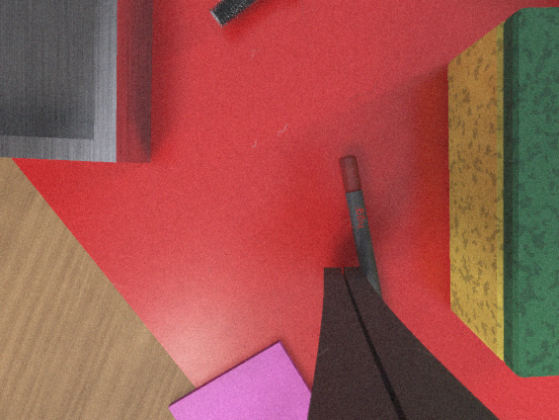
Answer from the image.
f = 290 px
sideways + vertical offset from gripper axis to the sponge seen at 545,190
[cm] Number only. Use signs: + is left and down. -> (-5, -4)
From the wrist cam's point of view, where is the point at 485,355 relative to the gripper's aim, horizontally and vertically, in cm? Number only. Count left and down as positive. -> (-6, 4)
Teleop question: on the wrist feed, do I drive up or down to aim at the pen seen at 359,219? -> up
